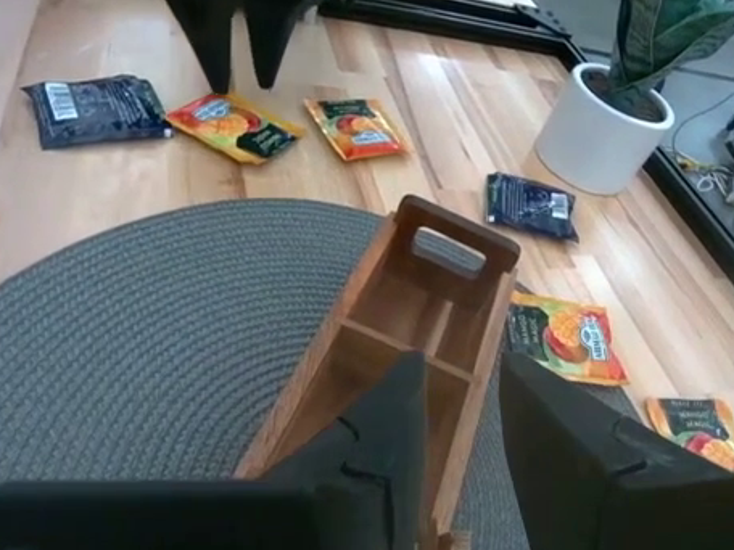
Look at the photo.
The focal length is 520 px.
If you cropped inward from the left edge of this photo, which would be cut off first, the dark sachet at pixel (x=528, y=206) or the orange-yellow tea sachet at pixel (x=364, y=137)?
the orange-yellow tea sachet

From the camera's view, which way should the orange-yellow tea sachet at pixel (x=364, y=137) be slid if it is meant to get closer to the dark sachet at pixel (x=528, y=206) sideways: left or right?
right

